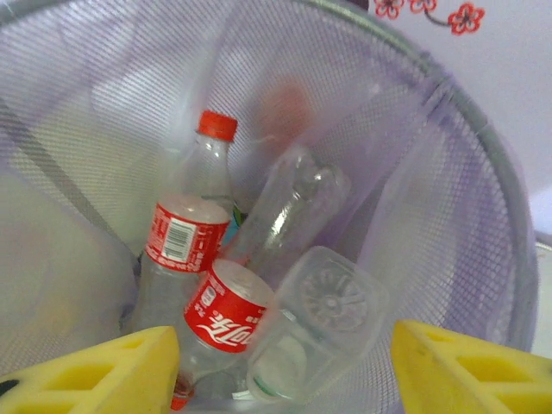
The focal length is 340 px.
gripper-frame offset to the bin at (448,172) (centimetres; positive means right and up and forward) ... 8.8, 1.5, 9.9
